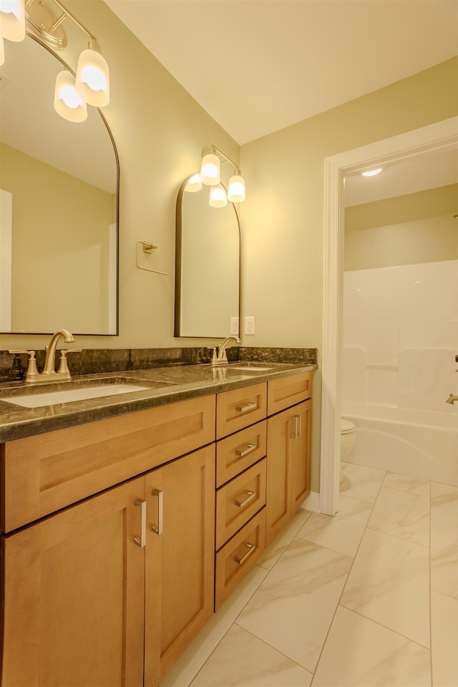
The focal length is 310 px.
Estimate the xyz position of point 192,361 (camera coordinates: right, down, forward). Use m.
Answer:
(-0.21, 0.10, 1.75)

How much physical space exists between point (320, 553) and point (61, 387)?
1374 millimetres

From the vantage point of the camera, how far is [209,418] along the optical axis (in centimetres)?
96

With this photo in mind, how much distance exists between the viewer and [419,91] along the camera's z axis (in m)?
1.58

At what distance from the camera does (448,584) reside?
126 centimetres

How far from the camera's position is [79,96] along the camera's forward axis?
1110 mm

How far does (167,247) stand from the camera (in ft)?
5.23

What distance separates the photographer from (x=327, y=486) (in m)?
1.79

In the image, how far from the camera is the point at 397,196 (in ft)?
9.60

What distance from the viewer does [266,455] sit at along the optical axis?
132 cm

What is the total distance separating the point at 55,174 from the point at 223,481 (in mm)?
1238

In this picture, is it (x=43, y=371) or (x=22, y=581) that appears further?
(x=43, y=371)

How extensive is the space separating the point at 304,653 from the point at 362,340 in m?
2.59

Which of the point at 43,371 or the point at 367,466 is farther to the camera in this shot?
the point at 367,466

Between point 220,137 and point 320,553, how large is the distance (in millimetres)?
2451

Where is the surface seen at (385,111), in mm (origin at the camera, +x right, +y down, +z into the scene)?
(855, -1270, 1671)

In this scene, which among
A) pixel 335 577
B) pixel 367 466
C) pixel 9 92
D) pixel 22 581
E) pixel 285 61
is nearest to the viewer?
pixel 22 581

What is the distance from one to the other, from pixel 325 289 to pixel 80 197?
133 cm

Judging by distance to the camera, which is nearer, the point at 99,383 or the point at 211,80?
the point at 99,383

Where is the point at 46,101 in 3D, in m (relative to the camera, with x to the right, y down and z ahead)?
(-0.64, -0.85, 1.07)

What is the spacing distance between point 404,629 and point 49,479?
130cm

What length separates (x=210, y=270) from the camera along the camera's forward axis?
1878mm

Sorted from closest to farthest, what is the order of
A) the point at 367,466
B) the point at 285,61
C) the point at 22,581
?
1. the point at 22,581
2. the point at 285,61
3. the point at 367,466
